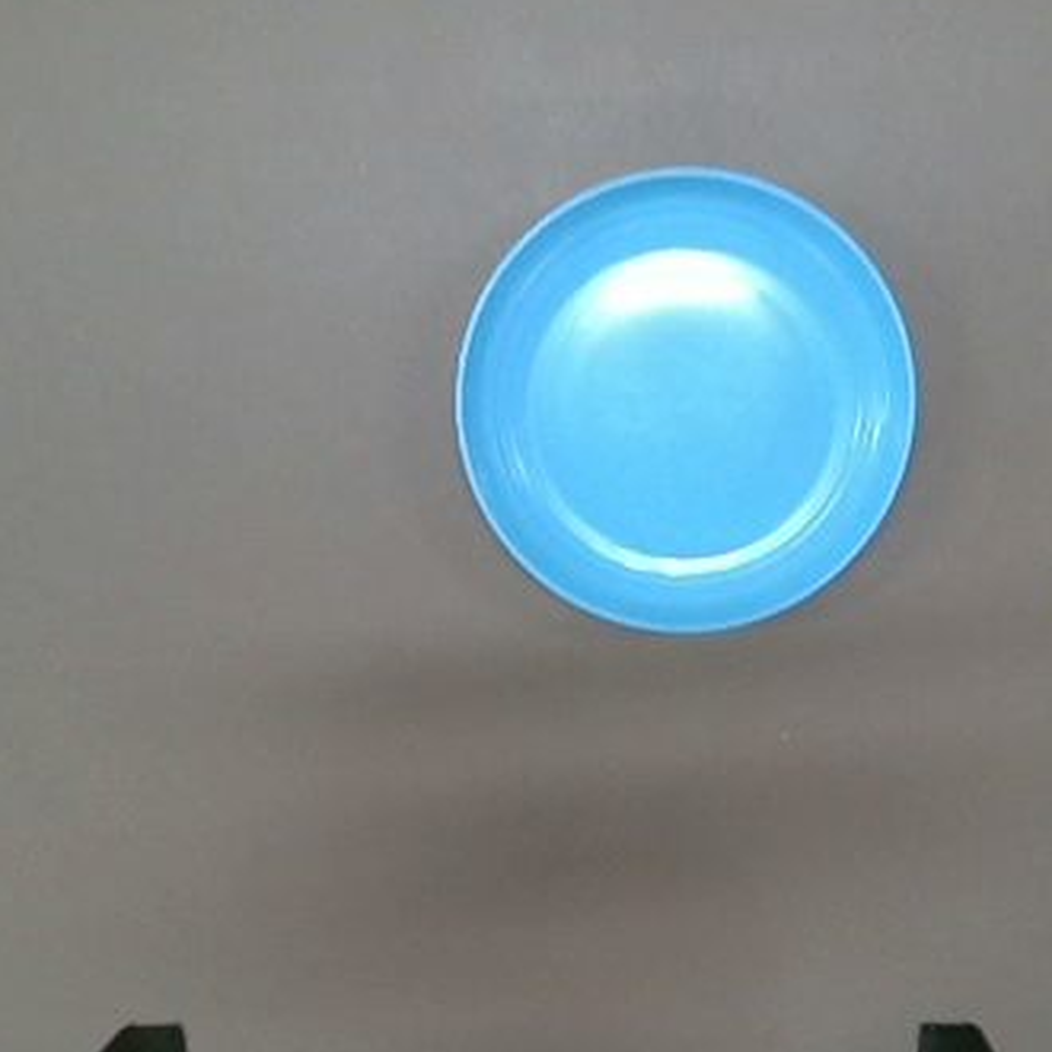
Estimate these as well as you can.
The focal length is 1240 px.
Input: If you swept your gaze across the photo from one side edge to the other, which edge, left or right, should you start from to reach the blue plate seen at x=690, y=403 as late as possible?
a) right
b) left
Output: b
Input: Suppose the left side of the image were blacked out. Would the part of the blue plate seen at x=690, y=403 be hidden?
a) yes
b) no
Output: b
